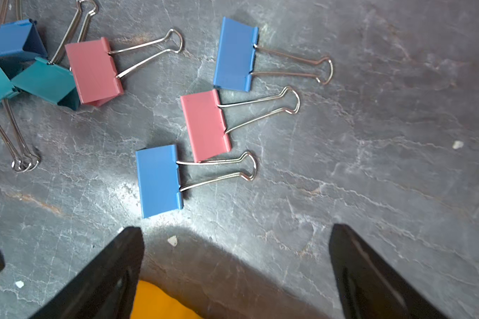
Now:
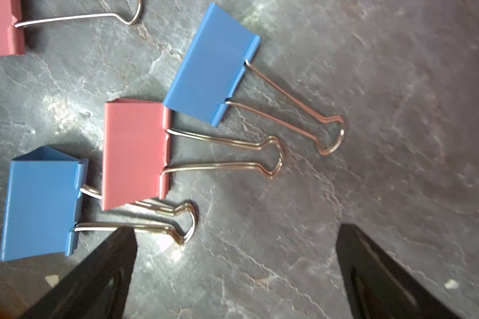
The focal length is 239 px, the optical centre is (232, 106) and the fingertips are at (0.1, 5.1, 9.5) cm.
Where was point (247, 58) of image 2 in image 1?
[254, 42]
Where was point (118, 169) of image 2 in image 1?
[199, 138]
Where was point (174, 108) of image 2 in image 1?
[220, 87]
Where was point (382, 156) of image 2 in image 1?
[366, 71]
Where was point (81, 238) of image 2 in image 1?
[184, 198]
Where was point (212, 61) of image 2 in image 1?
[233, 52]
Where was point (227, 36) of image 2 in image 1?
[238, 33]
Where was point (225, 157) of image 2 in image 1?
[261, 112]
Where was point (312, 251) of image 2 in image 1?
[343, 156]
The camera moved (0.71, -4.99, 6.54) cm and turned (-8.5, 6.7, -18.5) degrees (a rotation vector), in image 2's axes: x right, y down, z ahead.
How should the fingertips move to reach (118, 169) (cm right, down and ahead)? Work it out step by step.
Match in image 1: (199, 138)
Lens distortion: small
With the camera's turn undone = (199, 138) rotated by (8.5, -6.7, 18.5) degrees = (168, 86)
Parallax in y = 86 − 169 = -83 px
Pixels from centre = 86 − 106 = -20 px
Depth = (focal length × move down − pixels from centre × move ahead) / parallax = (239 × (-4.99) − (-20) × 6.54) / (-83) = (-1192.61 − (-130.8)) / (-83) = -1061.81 / (-83) = 12.8 cm
Right of the camera ≈ -6.1 cm
Down from the camera ≈ 3.2 cm
From the fingertips = (right, down, depth) − fingertips = (-6.1, 3.2, 12.8) − (0.1, 5.1, 9.5) = (-6.2, -1.9, 3.3) cm
Between the fingers? no
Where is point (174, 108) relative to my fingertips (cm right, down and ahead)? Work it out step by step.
Match in image 1: (220, 87)
Lens distortion: small
With the camera's turn undone = (220, 87) rotated by (8.5, -6.7, 18.5) degrees = (204, 43)
Parallax in y = 43 − 108 = -65 px
Pixels from centre = 43 − 106 = -63 px
Depth = (focal length × move down − pixels from centre × move ahead) / parallax = (239 × (-4.99) − (-63) × 6.54) / (-65) = (-1192.61 − (-412.02)) / (-65) = -780.59 / (-65) = 12.0 cm
Right of the camera = (x − centre x) × depth / focal length = (174 − 232) × 12.0 / 239 = -2.9 cm
Down from the camera = (y − centre y) × depth / focal length = (108 − 106) × 12.0 / 239 = 0.1 cm
From the fingertips = (right, down, depth) − fingertips = (-2.9, 0.1, 12.0) − (0.1, 5.1, 9.5) = (-3.0, -5.0, 2.5) cm
Between the fingers? no
